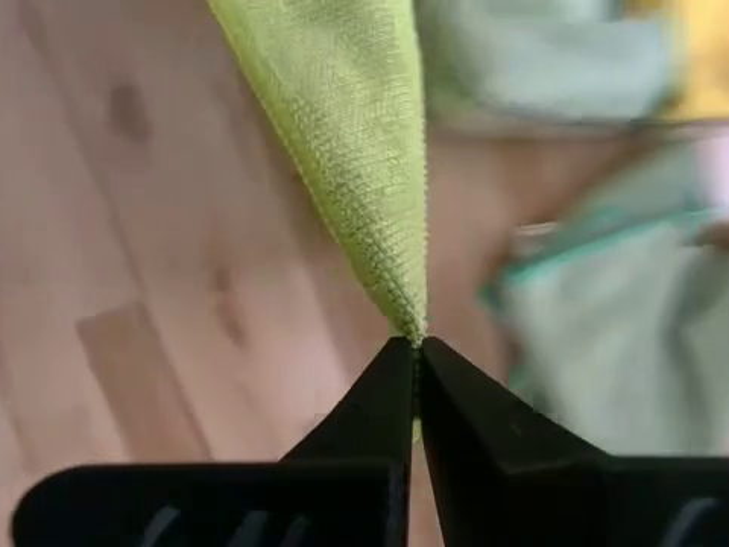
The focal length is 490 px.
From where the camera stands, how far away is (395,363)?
3.50 inches

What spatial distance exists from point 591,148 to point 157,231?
277 millimetres

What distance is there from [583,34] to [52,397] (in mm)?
340

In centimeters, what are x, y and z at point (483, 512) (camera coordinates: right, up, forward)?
(1.5, -3.0, 6.1)

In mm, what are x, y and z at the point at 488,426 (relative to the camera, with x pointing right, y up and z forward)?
(17, -21, 66)

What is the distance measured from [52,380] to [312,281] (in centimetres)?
15.4

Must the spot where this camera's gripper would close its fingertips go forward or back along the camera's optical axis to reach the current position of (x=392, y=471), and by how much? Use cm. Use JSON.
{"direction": "back", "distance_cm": 7.2}

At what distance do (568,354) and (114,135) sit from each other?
0.976ft

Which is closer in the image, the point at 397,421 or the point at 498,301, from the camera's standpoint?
the point at 397,421

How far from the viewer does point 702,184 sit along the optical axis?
290 mm

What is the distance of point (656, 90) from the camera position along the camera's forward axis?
0.832 ft

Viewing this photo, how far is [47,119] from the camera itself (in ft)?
0.88

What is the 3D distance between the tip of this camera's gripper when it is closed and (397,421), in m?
0.04

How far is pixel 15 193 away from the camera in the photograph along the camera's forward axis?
0.873 feet

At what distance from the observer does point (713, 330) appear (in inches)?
12.05

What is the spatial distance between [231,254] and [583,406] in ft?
0.81

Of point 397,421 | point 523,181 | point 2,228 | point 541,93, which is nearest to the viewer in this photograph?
point 397,421

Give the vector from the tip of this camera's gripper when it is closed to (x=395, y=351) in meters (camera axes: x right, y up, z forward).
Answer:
(-0.006, 0.004, -0.013)

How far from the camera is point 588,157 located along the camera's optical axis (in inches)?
12.63

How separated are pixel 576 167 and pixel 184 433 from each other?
0.29 m

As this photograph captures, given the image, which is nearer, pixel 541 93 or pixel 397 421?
pixel 397 421

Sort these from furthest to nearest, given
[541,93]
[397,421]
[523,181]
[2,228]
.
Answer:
[523,181]
[2,228]
[541,93]
[397,421]

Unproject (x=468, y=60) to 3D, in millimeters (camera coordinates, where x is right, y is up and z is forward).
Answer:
(50, 103, 237)

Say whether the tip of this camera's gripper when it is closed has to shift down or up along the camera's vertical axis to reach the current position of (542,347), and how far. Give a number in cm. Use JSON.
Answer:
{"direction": "down", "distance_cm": 2.7}

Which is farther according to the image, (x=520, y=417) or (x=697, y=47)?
(x=697, y=47)

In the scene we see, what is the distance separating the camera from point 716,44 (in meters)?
0.28

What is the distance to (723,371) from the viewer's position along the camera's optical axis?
0.31 metres
